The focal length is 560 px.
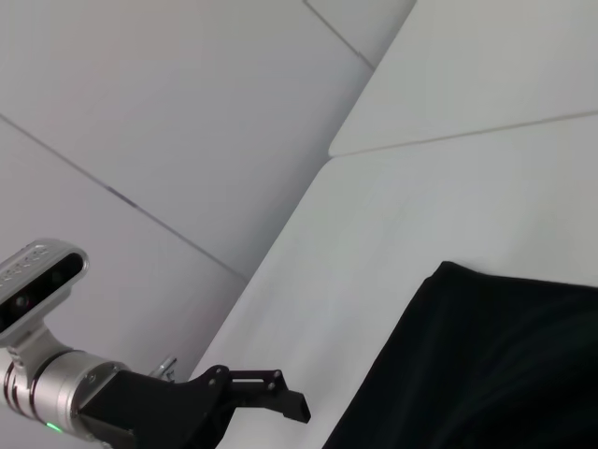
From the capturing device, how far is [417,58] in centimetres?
80.0

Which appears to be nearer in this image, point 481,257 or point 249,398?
point 249,398

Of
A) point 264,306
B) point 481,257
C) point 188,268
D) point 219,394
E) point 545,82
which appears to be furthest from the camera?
point 188,268

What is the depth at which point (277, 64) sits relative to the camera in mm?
859

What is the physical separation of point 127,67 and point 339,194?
331 mm

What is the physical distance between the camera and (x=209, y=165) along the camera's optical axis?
0.829 m

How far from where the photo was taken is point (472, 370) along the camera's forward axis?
385 mm

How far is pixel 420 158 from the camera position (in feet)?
2.078

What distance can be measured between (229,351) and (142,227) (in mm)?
217

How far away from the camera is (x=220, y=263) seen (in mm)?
849

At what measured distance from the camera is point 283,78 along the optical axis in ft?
2.839

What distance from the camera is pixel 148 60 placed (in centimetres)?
77.5

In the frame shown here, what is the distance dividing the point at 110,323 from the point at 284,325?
281 millimetres

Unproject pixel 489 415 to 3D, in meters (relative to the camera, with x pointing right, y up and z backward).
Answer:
(0.114, -0.117, -0.353)

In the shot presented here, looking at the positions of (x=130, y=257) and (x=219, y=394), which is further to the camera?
(x=130, y=257)

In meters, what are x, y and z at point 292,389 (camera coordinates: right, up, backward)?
(-0.012, -0.161, -0.562)

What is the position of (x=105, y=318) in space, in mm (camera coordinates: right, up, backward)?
(-275, -127, -786)

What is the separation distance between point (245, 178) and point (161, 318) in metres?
0.239

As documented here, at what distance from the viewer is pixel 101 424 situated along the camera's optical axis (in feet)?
1.228

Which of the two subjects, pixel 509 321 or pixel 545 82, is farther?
pixel 545 82

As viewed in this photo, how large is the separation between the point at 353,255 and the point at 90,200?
14.77 inches

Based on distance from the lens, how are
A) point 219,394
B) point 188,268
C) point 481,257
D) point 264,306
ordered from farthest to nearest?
1. point 188,268
2. point 264,306
3. point 481,257
4. point 219,394

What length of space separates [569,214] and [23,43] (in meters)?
0.653
